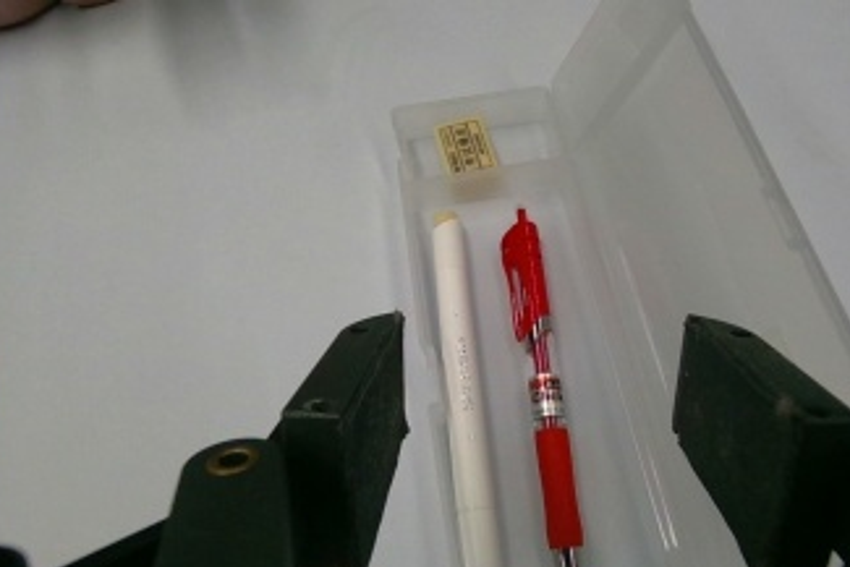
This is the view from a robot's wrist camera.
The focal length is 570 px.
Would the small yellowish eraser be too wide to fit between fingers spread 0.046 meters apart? no
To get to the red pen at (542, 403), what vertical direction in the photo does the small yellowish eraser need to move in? down
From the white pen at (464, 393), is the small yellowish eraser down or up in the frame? up
